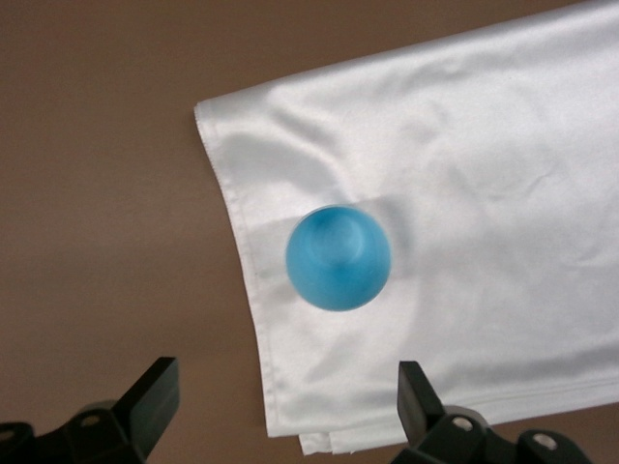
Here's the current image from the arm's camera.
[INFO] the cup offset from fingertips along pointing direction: 97 mm
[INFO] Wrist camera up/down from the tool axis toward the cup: up
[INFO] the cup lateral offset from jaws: 28 mm right
